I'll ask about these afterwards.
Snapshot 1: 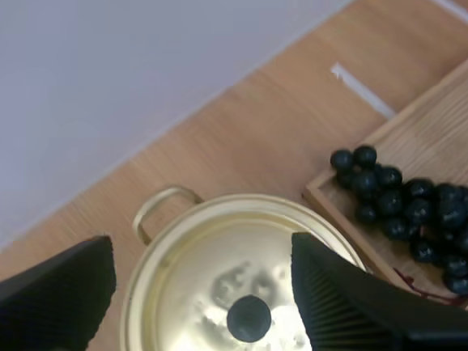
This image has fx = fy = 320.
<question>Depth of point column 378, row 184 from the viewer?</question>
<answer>26.2 centimetres</answer>
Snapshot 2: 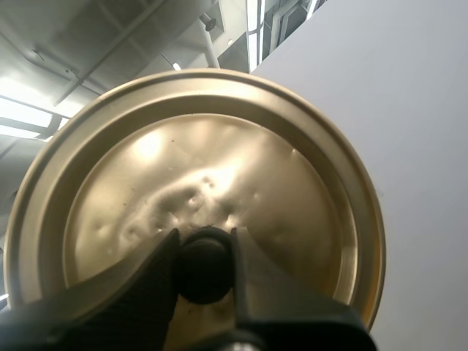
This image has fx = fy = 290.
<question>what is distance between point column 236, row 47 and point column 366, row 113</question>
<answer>265.6 centimetres</answer>
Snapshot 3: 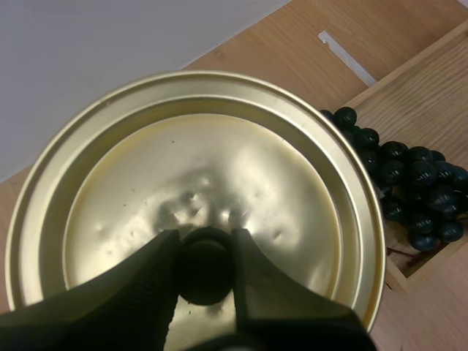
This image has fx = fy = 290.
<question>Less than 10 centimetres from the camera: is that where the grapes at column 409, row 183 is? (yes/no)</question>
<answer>No</answer>
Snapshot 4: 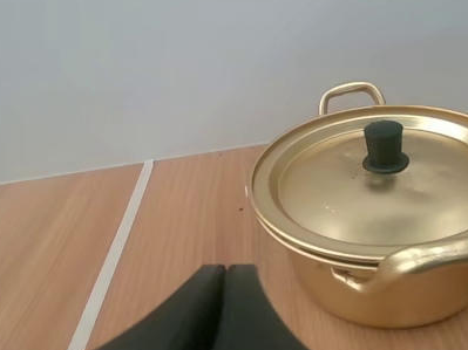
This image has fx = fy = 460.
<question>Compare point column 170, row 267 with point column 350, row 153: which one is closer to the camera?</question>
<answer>Point column 350, row 153</answer>
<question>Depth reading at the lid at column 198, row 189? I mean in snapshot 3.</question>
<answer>14.9 centimetres</answer>
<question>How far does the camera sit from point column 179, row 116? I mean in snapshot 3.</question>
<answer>15.3 centimetres</answer>
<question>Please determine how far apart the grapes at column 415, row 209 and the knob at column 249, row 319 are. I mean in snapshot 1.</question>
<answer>15.8 centimetres</answer>
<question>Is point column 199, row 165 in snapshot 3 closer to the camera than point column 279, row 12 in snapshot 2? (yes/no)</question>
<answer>Yes</answer>
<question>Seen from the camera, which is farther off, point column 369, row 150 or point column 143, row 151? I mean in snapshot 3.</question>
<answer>Point column 369, row 150</answer>
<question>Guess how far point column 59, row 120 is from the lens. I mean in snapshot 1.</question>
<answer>24.7 centimetres</answer>
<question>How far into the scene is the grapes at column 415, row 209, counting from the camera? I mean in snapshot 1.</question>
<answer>24.4 centimetres</answer>
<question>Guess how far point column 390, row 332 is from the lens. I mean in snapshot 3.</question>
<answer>24.6 centimetres</answer>
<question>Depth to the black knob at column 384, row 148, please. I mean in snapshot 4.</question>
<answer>25.9 centimetres</answer>
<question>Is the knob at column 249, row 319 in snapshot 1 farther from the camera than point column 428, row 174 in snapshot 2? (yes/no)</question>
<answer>No</answer>
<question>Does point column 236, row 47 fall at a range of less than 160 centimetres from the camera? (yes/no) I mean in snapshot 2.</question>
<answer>No</answer>
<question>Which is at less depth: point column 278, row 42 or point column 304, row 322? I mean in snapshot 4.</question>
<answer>Point column 304, row 322</answer>
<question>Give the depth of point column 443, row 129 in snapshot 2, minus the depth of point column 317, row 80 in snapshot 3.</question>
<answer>10.7 centimetres</answer>
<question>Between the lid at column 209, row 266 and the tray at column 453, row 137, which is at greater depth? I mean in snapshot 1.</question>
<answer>The tray</answer>
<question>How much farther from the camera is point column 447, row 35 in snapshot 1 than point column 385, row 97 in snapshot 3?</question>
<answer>6.2 centimetres</answer>
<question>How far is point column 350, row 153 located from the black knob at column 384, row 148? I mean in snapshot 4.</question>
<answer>4.0 centimetres</answer>
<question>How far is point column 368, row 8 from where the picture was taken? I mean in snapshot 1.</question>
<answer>38.4 centimetres</answer>
